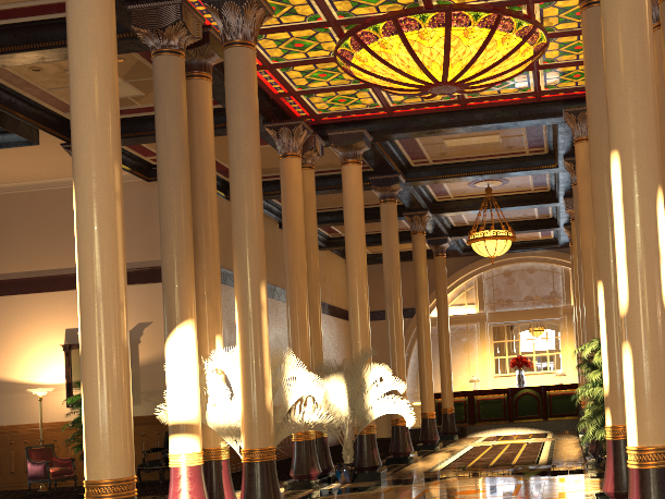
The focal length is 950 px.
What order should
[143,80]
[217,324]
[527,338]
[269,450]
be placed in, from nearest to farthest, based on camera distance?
1. [269,450]
2. [217,324]
3. [143,80]
4. [527,338]

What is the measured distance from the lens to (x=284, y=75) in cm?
1449

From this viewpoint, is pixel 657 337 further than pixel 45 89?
No

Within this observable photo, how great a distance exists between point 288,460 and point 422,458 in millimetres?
4246

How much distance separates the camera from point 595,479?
12.7 m

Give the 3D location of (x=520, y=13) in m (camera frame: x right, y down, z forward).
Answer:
(2.38, -3.00, 12.30)

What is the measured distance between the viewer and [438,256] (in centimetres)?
2745

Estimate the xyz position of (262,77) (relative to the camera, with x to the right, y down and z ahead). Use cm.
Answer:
(-101, -249, 1455)

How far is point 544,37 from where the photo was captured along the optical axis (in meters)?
13.0

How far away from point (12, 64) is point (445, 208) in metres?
13.0

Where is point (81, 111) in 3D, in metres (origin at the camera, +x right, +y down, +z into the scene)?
(-1.82, -0.98, 7.39)

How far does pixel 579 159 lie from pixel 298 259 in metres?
4.85

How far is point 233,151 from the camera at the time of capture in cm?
1079

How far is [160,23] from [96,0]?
3580 millimetres

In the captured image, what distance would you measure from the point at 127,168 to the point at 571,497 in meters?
11.0

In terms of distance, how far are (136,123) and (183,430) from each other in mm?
7244

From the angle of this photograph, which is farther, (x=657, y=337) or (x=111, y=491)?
(x=111, y=491)

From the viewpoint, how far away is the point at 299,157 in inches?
622

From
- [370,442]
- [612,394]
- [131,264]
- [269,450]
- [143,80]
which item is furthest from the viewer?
[131,264]

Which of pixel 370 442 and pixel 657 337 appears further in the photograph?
pixel 370 442

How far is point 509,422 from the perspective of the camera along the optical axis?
27.9 metres

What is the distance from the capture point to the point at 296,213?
15.6 metres

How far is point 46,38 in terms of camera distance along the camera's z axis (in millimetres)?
12435
